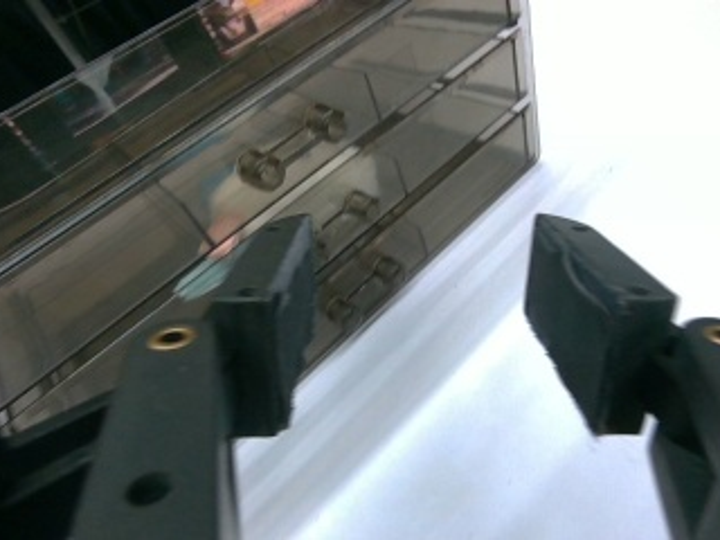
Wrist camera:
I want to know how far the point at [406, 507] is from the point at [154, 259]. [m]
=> 0.107 meters
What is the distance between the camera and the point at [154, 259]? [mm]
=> 142 millimeters
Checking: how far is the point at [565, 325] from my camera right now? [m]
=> 0.089 meters
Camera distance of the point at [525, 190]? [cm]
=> 23.3 centimeters
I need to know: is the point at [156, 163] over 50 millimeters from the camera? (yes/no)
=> yes
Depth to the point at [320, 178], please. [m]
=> 0.164 meters
